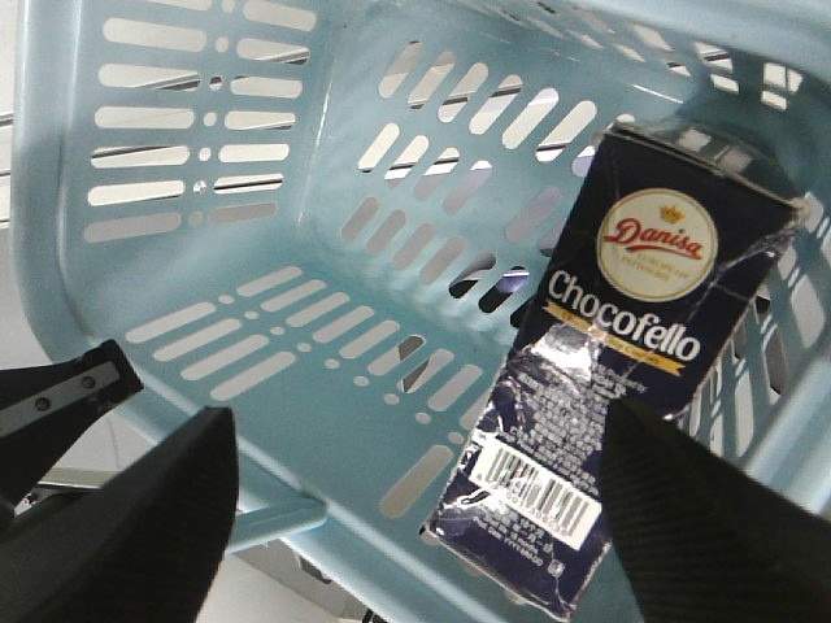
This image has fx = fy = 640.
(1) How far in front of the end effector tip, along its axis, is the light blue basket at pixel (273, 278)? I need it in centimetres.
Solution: 23 cm
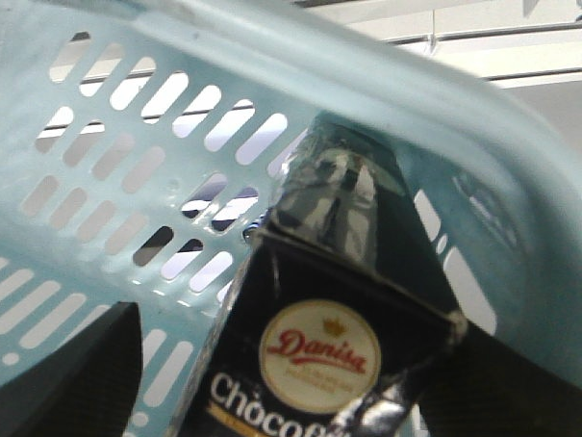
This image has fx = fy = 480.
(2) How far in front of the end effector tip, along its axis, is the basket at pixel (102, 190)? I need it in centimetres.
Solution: 16 cm
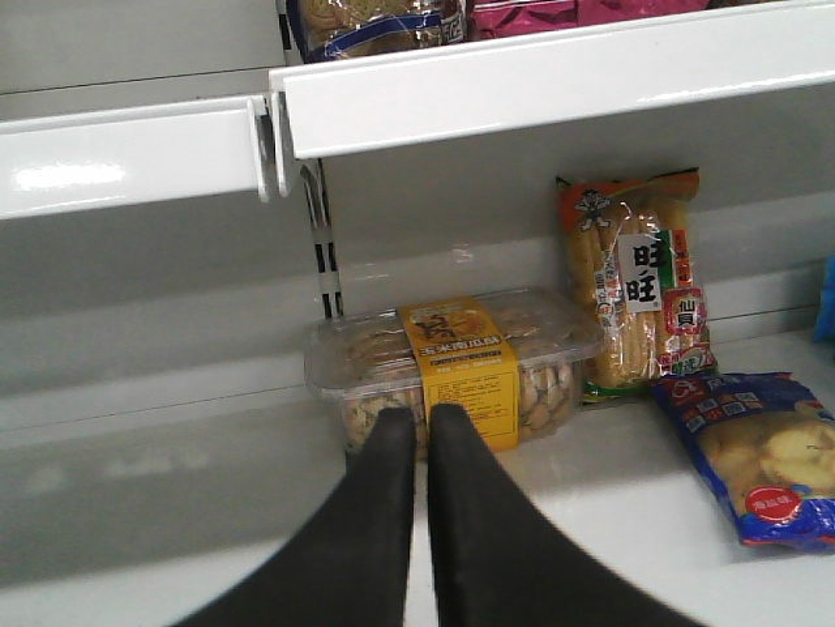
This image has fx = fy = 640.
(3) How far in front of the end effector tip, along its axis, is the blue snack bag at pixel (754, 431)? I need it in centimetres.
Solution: 29 cm
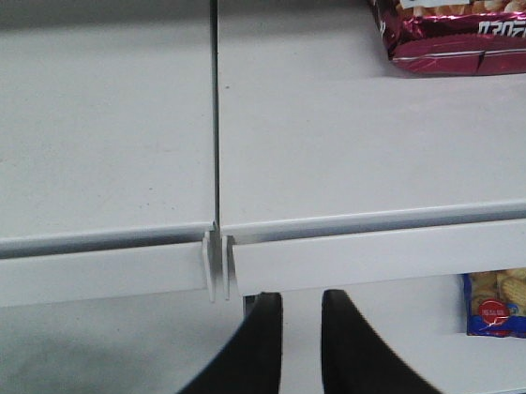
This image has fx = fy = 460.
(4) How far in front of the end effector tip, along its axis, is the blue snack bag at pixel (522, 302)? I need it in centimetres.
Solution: 31 cm
